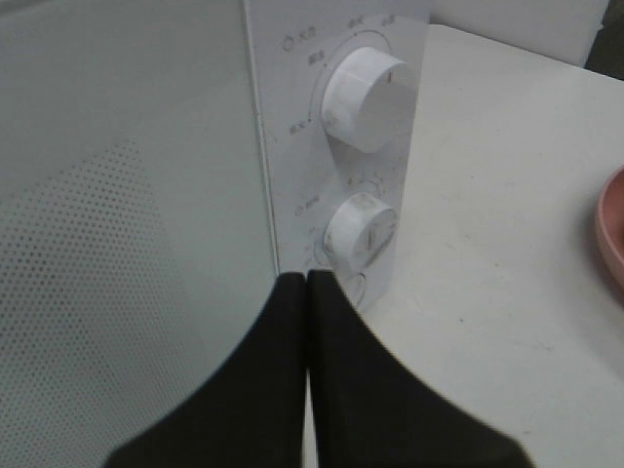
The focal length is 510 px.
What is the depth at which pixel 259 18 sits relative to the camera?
0.540ft

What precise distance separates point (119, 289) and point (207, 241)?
0.124ft

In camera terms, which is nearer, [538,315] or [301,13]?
[301,13]

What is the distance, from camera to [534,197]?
0.466 m

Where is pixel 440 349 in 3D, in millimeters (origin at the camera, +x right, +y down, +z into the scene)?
(90, 80, 360)

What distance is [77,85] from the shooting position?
0.433 ft

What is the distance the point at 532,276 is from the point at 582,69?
36.7 centimetres

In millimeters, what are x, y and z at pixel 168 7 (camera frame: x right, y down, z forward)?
(-40, -64, 140)

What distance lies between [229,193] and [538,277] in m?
0.298

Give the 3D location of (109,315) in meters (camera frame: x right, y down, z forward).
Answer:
(-0.070, 0.028, 0.176)

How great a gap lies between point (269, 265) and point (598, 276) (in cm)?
29.3

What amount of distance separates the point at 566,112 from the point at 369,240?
0.415m

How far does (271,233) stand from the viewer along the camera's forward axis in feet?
0.746

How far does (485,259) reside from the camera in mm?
416

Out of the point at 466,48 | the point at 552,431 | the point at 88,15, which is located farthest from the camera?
the point at 466,48

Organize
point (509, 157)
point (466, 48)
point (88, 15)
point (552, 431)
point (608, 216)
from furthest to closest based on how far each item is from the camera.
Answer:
1. point (466, 48)
2. point (509, 157)
3. point (608, 216)
4. point (552, 431)
5. point (88, 15)

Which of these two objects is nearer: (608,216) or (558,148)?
(608,216)

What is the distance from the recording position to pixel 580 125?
544 mm

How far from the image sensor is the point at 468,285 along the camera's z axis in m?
0.397

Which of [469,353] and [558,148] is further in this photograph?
[558,148]

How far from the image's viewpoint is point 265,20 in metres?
0.167

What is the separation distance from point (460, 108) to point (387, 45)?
38.4 centimetres

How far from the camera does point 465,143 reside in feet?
1.736
